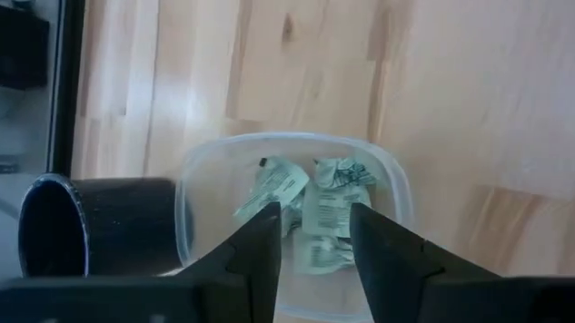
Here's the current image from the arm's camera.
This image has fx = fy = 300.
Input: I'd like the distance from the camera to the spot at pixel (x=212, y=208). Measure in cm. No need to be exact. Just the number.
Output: 24
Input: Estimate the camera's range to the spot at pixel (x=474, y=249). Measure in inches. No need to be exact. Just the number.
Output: 6
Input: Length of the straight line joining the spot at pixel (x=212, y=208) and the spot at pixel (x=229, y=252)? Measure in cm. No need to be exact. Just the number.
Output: 18
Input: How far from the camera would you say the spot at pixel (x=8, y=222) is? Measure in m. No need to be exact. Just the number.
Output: 2.40
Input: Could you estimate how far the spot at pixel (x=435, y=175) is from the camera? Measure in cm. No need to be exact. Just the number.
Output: 16
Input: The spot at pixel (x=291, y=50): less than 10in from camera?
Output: Yep
